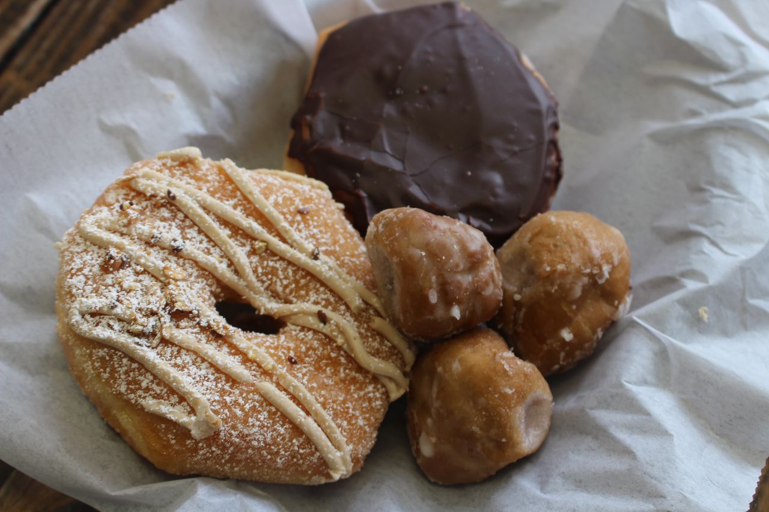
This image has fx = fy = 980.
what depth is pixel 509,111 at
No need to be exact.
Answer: 0.29 m
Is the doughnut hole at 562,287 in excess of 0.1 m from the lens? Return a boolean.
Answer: true
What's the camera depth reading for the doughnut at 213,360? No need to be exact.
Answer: 0.24 m
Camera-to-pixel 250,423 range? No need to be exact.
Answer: 0.24 m
